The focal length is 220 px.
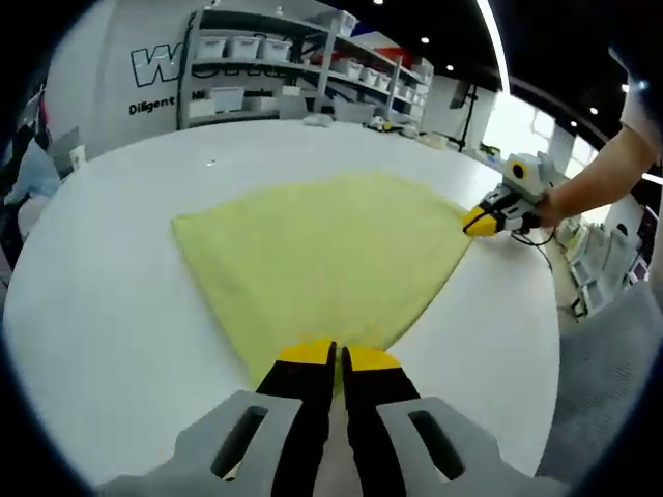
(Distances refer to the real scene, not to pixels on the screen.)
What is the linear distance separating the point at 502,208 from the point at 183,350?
16.66 inches

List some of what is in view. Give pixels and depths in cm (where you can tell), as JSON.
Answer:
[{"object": "yellow garment", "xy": [321, 259], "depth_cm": 18.4}, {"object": "white table", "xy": [104, 300]}]

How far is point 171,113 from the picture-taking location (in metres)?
1.483

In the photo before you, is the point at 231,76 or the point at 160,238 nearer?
the point at 160,238

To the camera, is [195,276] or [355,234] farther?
[355,234]

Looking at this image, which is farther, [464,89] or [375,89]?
[375,89]

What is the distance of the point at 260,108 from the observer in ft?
5.929

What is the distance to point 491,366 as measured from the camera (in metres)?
0.120

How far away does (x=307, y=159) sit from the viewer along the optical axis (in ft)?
1.349

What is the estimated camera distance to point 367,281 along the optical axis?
17.3cm

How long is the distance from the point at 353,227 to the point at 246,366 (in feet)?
0.561

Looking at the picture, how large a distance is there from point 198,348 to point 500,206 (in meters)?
0.408

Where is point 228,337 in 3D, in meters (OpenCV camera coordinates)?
(-0.065, 0.054, 0.114)

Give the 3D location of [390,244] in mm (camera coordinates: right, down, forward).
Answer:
(55, -3, 219)

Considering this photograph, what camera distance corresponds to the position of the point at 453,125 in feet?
14.595

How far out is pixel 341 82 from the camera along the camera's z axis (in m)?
2.716

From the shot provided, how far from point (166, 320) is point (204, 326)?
0.031m

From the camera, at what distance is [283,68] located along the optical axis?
6.415 feet
